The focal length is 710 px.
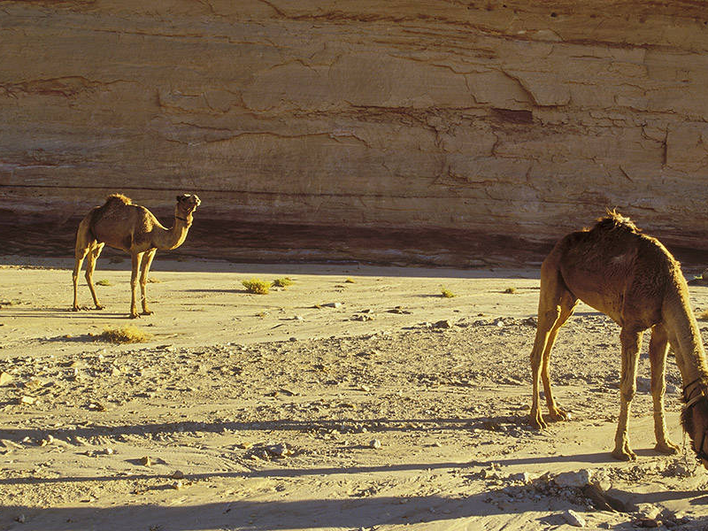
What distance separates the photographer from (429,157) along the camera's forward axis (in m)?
21.6

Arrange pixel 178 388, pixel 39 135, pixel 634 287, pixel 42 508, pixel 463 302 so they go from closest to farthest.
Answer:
pixel 42 508, pixel 634 287, pixel 178 388, pixel 463 302, pixel 39 135

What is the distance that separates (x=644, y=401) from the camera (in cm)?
752

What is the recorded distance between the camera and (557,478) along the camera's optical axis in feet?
17.3

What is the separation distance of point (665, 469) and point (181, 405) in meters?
4.33

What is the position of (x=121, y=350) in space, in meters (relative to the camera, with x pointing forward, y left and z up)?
(8.81, 2.86, -1.04)

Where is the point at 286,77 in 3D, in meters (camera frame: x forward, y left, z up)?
(21.05, 2.01, 5.58)

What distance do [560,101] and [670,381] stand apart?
15513 mm

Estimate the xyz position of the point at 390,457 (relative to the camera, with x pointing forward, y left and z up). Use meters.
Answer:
(5.78, -0.30, -1.57)

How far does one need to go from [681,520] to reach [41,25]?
69.8ft

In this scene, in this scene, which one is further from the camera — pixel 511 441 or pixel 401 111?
pixel 401 111

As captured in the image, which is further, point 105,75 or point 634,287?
point 105,75

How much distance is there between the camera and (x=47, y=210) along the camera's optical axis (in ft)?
66.4

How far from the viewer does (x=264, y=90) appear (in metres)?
20.9

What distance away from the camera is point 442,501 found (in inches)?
196

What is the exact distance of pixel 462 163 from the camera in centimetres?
2169

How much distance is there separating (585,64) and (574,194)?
4.11 metres

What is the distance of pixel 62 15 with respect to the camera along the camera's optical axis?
20.8 metres

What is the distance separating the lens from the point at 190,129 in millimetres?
20787

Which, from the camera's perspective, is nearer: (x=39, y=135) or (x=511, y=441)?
(x=511, y=441)

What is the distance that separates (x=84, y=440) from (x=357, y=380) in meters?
3.06

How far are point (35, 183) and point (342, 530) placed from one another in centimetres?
1850

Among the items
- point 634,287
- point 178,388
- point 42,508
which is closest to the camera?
point 42,508
